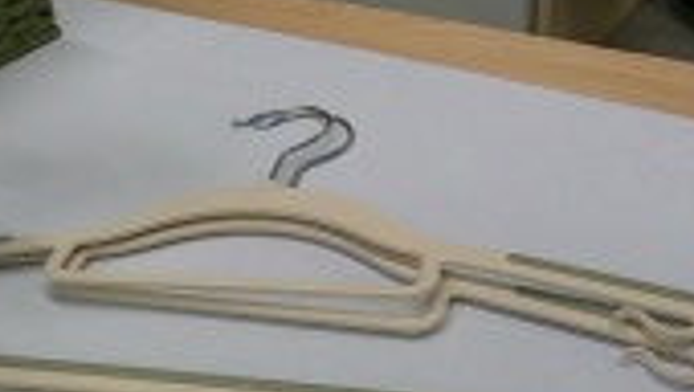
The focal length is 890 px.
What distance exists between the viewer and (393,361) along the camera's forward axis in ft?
0.986

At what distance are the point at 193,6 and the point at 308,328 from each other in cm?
38.3

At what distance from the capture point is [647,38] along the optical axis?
1.864 meters

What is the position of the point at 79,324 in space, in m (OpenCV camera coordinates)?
(-0.101, 0.049, 0.326)

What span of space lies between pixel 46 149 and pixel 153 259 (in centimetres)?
12.2

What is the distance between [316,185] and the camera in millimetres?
397

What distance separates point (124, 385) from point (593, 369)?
0.155 meters

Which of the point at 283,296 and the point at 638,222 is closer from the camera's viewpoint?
the point at 283,296

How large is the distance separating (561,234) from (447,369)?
0.284ft

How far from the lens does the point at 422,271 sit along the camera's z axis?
334 mm

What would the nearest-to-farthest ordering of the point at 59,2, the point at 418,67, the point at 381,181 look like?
the point at 381,181
the point at 418,67
the point at 59,2

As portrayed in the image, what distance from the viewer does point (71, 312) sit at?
333 mm

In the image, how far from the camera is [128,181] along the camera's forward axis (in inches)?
16.13

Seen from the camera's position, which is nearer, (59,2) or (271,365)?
(271,365)

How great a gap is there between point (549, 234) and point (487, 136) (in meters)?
0.080

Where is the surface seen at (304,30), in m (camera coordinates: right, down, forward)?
(-0.029, -0.106, 0.589)

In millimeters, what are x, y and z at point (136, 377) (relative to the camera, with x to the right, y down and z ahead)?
(-72, 63, 297)

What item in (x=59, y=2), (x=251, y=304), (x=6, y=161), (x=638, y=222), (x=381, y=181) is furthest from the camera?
(x=59, y=2)

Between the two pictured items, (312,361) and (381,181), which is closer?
(312,361)

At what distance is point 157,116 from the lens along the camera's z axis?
0.462 metres

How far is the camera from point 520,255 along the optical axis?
0.340 m

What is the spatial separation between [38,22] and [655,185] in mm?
373

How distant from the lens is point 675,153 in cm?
39.5
